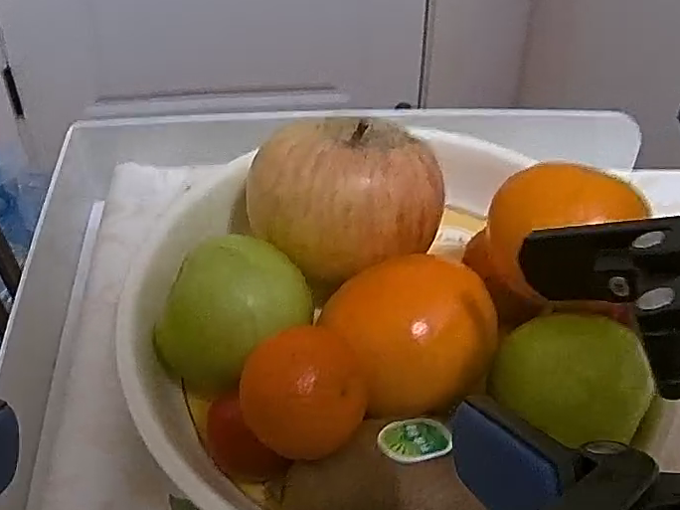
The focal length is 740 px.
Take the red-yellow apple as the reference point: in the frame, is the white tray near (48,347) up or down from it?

down

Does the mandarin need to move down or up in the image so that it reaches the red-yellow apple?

up

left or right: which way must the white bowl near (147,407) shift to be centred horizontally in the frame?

right

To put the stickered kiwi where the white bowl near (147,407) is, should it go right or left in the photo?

left

